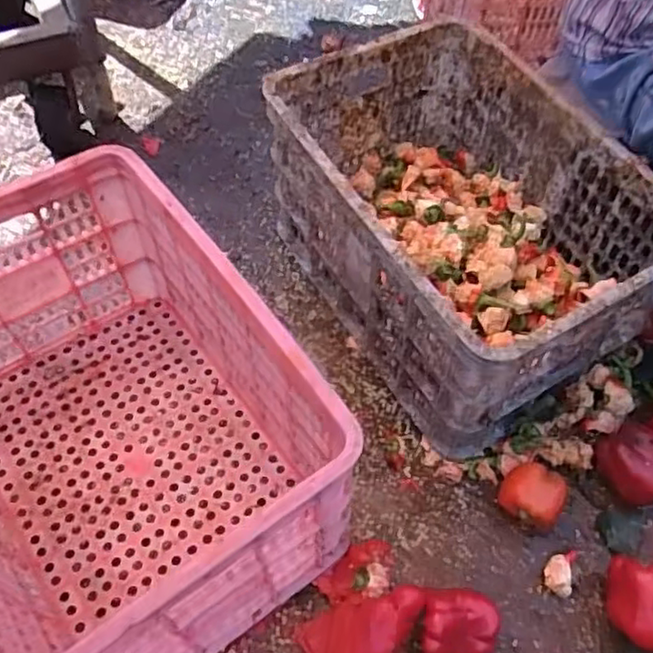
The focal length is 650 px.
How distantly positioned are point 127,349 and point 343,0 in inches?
39.16

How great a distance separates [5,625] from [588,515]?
26.44 inches

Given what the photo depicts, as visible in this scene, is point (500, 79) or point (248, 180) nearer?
point (500, 79)

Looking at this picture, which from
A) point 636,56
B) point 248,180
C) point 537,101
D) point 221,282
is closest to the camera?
point 221,282

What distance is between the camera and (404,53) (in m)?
0.957

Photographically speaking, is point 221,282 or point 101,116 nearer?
point 221,282

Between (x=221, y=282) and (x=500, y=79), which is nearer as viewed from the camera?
(x=221, y=282)

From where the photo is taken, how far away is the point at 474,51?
0.965 metres

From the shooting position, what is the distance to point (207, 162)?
1.204m

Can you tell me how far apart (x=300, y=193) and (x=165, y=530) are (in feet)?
1.588

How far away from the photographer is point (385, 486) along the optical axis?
864mm

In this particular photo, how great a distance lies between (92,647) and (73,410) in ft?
1.535

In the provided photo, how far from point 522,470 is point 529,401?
90 mm

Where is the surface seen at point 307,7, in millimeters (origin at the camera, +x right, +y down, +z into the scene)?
(-39, -708, 1470)

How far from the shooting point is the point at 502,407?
0.796 meters

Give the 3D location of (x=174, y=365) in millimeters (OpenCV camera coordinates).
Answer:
(-216, 57, 951)

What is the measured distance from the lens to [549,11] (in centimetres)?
120.8

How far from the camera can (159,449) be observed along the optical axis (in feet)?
2.875

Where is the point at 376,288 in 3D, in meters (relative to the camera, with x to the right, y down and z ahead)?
(0.065, -0.049, 0.838)

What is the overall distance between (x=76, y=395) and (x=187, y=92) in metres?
0.674

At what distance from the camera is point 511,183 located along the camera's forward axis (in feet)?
3.251

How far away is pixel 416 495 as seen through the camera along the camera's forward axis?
33.67 inches

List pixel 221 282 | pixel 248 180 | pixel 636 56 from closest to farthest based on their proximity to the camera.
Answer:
pixel 221 282 < pixel 636 56 < pixel 248 180
